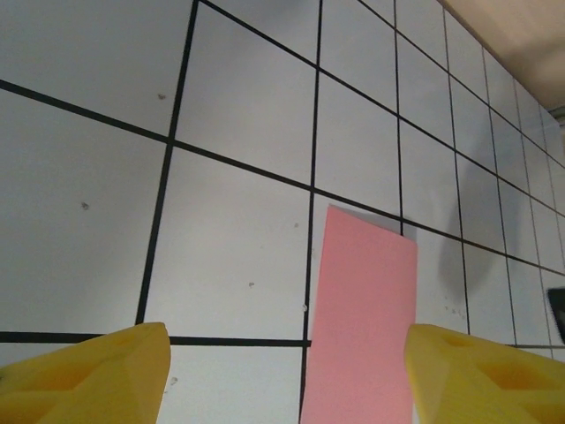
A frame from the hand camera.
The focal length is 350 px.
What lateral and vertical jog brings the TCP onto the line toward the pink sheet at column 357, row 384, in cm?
4.9cm to the right and 13.2cm down.

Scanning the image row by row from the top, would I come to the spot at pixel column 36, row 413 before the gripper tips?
No.

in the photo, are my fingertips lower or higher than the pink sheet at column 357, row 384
Higher.

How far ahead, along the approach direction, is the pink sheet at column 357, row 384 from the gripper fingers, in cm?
8.8cm.

